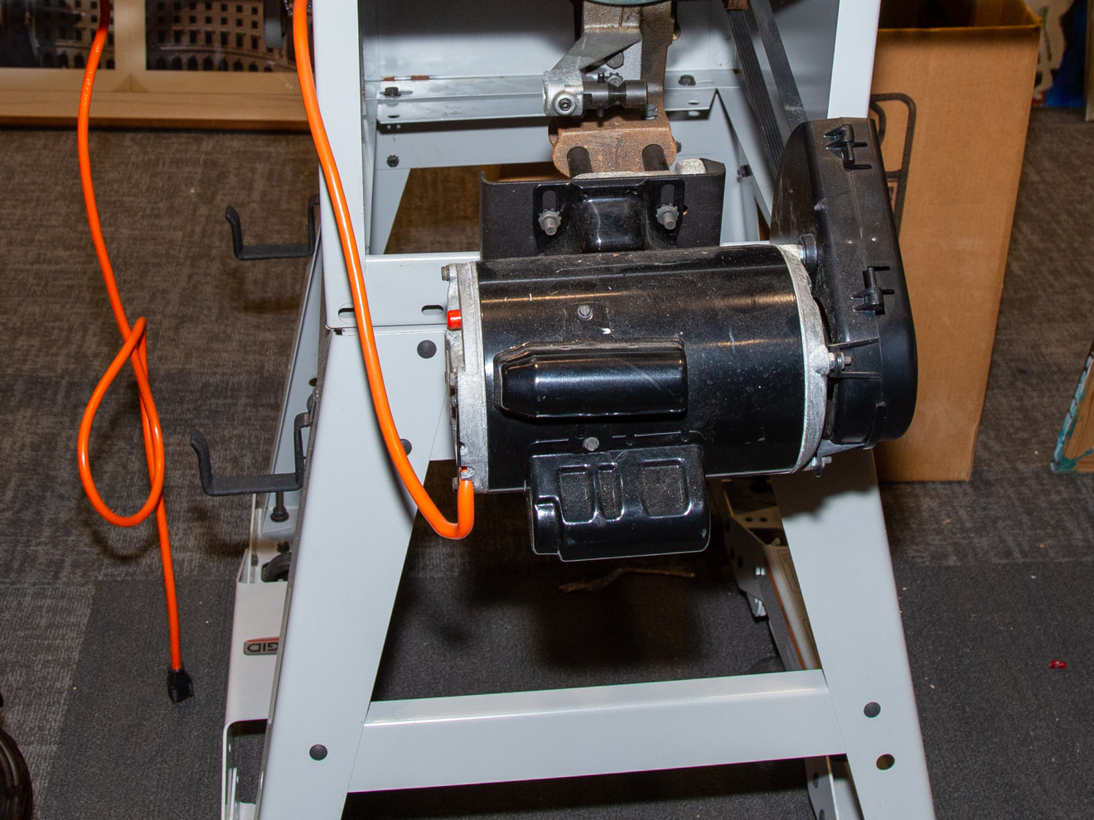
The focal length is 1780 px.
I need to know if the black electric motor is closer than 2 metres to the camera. yes
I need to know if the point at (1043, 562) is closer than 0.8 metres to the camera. no
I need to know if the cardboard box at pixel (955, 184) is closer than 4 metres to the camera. yes
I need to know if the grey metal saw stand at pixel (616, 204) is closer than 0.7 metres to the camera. no
